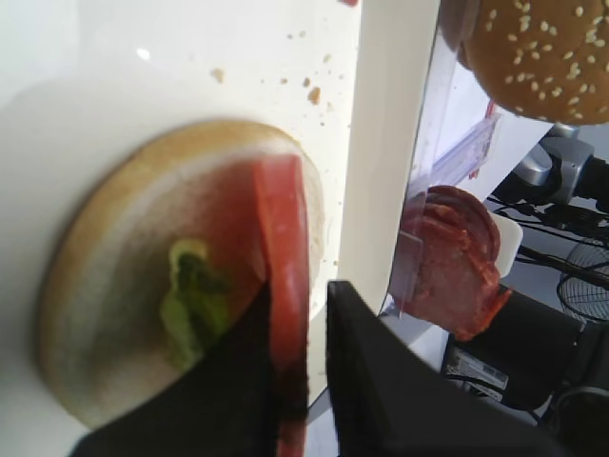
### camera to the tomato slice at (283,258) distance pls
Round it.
10 centimeters

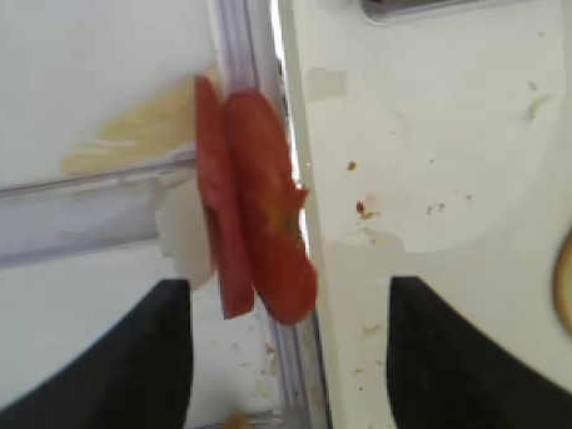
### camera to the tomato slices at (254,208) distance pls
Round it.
22 centimeters

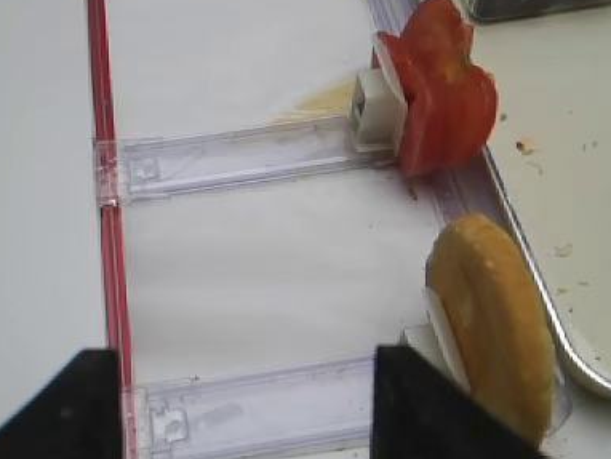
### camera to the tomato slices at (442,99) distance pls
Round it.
36 centimeters

